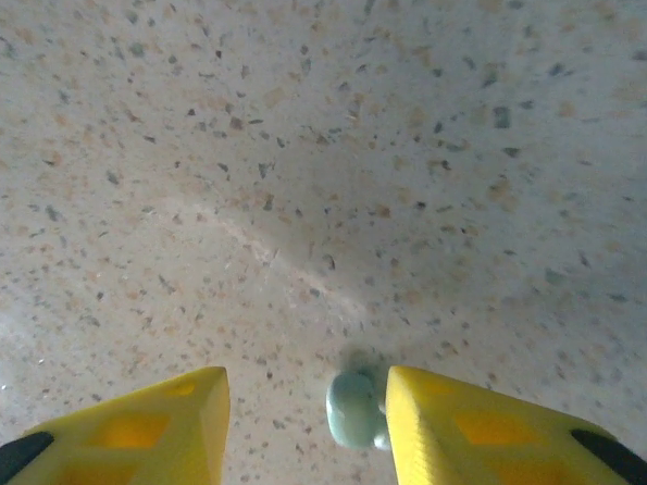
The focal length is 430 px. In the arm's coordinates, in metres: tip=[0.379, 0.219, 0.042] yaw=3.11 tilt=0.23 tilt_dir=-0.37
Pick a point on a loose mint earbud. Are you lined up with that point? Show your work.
Loose mint earbud: pixel (356, 408)
Where the gripper would land: (327, 317)
Offset right in the picture ≈ 0.010 m
Offset up in the picture ≈ -0.023 m
Picture right, in the arm's axes = (cos(yaw), sin(yaw)) = (cos(3.11), sin(3.11)) = (-1.000, 0.032)
Picture up, in the arm's axes = (-sin(yaw), cos(yaw)) = (-0.032, -1.000)
Move = offset right · picture right + offset up · picture up = 0.010 · (-1.000, 0.032) + (-0.023) · (-0.032, -1.000) = (-0.009, 0.023) m
New position = tip + move = (0.379, 0.219) + (-0.009, 0.023) = (0.370, 0.242) m
Distance to move = √((-0.009)² + 0.023²) = 0.025 m
Lined up (within 0.02 m)? 0.025 ≥ 0.02, so no
